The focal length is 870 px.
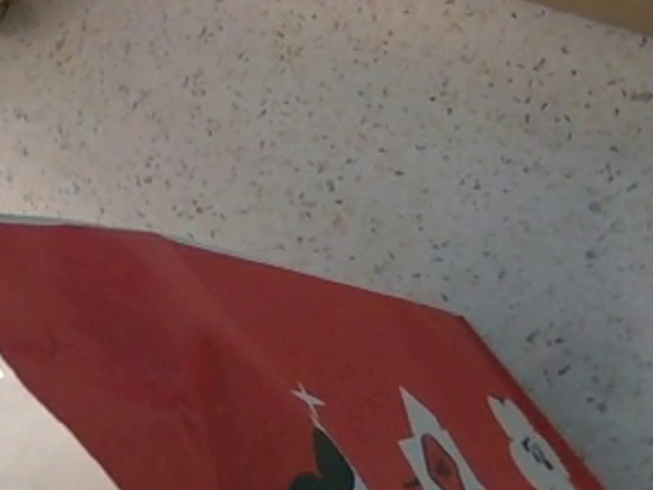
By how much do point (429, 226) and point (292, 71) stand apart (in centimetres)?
8.9

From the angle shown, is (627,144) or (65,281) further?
(627,144)

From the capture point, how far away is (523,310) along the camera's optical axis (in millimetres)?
333

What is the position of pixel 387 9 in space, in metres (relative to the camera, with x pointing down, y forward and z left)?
(-0.097, 0.363, -0.024)

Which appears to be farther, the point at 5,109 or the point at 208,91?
the point at 5,109

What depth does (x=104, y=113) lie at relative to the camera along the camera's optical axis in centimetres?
39.2

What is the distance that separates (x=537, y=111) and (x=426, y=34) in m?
0.055

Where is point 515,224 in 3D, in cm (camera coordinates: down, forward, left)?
(-0.8, 33.8, -7.0)

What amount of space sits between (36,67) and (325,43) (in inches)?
5.68

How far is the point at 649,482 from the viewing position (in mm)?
314

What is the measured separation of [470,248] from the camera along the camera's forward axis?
1.120ft

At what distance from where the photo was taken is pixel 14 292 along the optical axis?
0.251 feet

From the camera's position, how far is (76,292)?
0.083 m

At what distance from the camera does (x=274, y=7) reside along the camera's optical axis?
0.377m

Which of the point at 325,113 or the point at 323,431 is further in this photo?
the point at 325,113

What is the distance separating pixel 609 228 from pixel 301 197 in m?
0.119

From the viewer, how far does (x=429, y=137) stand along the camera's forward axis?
35.2cm

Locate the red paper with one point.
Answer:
[369, 422]
